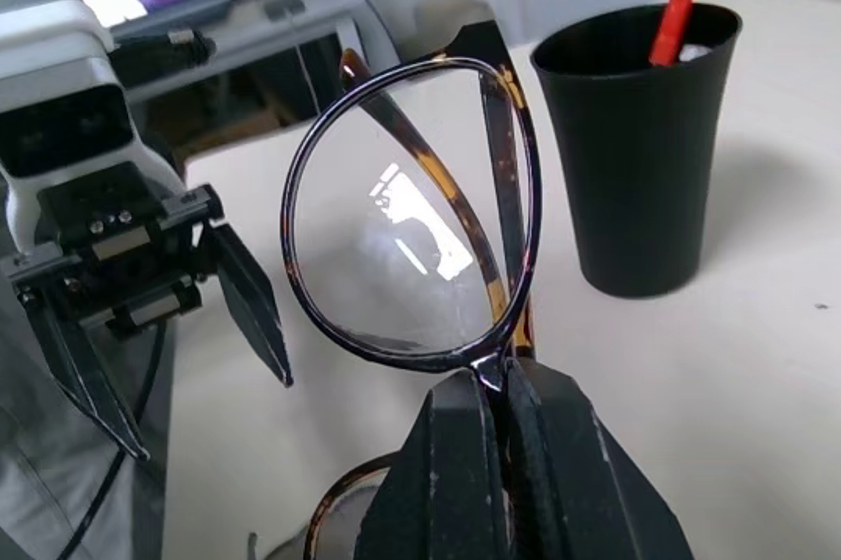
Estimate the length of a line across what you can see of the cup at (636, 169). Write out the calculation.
True size ≈ 13.1 cm
Edge pixels: (636, 8), (636, 296)
Size in pixels = 296 − 8 = 288 px
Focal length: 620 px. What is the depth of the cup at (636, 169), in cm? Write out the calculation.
Depth = focal length × true size / size in pixels = 620 × 13.1 / 288 = 28.2 cm
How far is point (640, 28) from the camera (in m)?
0.284
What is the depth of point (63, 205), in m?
0.210
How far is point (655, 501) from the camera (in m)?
0.068
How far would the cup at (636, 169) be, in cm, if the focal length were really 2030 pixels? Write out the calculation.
Depth = focal length × true size / size in pixels = 2030 × 13.1 / 288 = 92.3 cm
